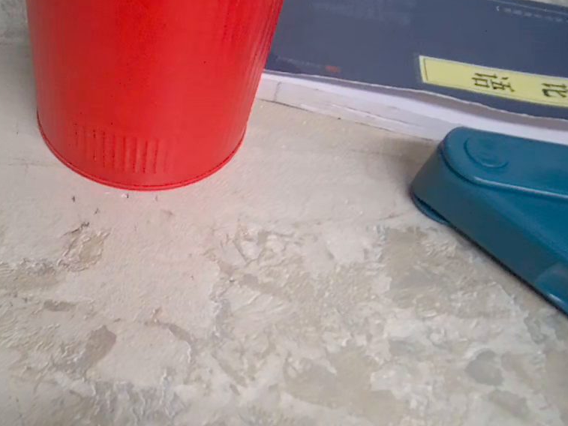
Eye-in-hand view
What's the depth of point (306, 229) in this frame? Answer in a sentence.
Point (306, 229) is at a depth of 0.229 metres.
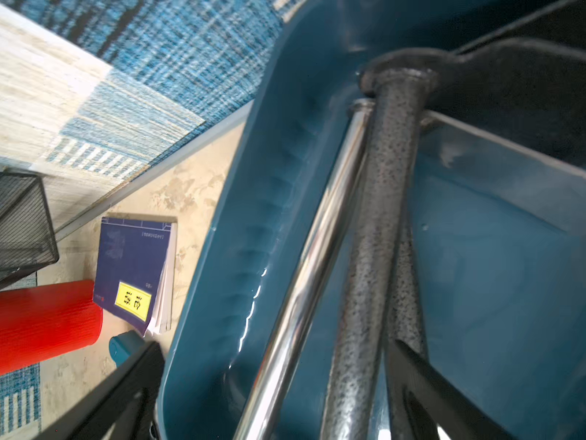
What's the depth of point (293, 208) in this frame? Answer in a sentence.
Point (293, 208) is at a depth of 0.231 metres.
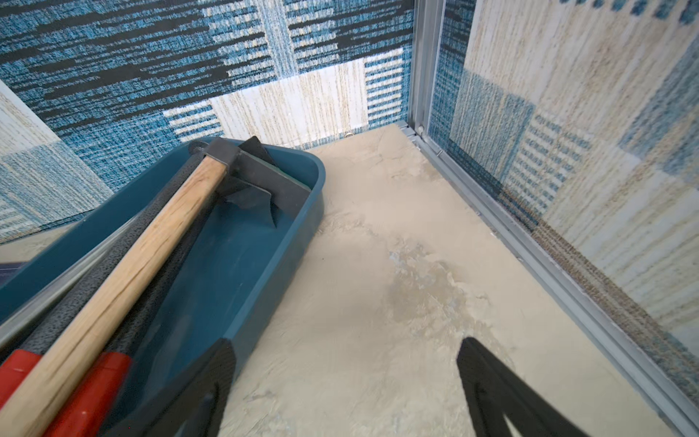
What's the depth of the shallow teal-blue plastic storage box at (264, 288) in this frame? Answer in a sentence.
The shallow teal-blue plastic storage box at (264, 288) is at a depth of 0.202 metres.
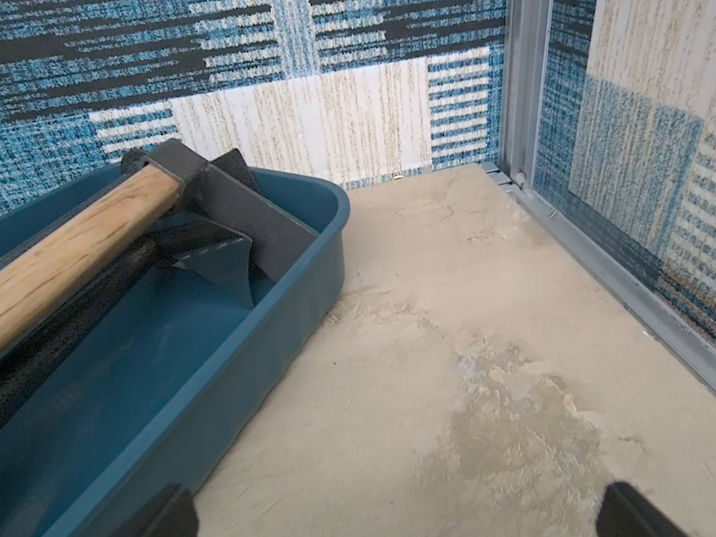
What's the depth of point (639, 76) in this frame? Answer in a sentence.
Point (639, 76) is at a depth of 0.325 metres.
